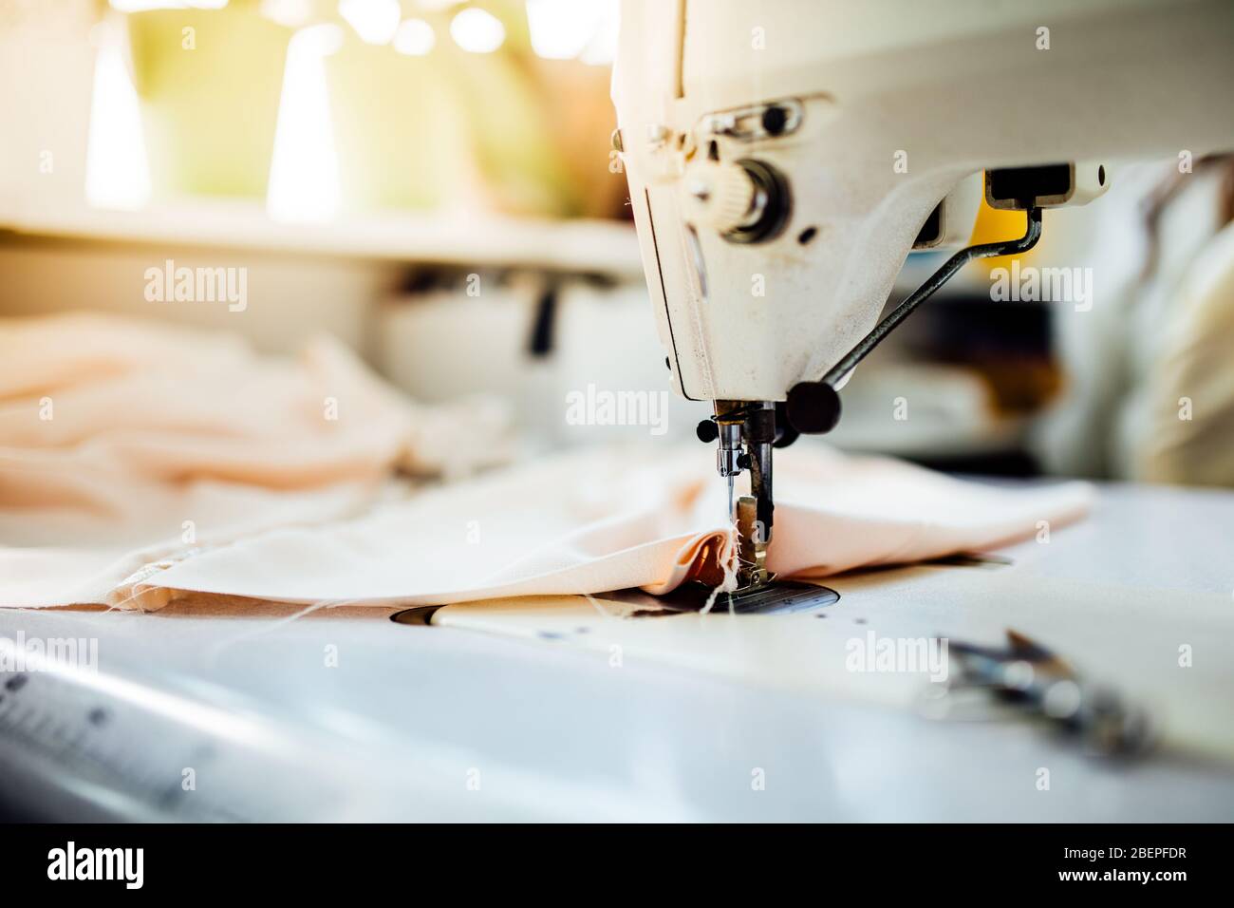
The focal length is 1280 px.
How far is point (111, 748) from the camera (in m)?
0.30
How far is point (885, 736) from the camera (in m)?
0.29
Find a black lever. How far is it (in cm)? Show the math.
Position in the image: (825, 395)
Edges: (790, 423), (1039, 208)
Span in pixels = √((1039 − 790)² + (423 − 208)²) = 329 px
True span ≈ 9.5 cm
Depth = focal length × true span / span in pixels = 1280 × 9.5 / 329 = 37.0 cm
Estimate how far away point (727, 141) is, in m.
0.36
